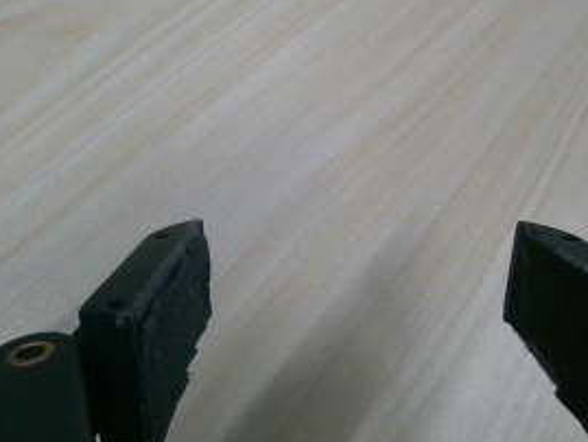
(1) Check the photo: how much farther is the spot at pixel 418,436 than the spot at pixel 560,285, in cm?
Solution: 4.5 cm
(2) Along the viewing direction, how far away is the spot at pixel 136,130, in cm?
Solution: 15.5 cm
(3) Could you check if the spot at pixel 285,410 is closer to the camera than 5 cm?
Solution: nope
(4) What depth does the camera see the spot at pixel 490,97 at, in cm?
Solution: 18.4 cm
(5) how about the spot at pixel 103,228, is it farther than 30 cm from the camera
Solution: nope
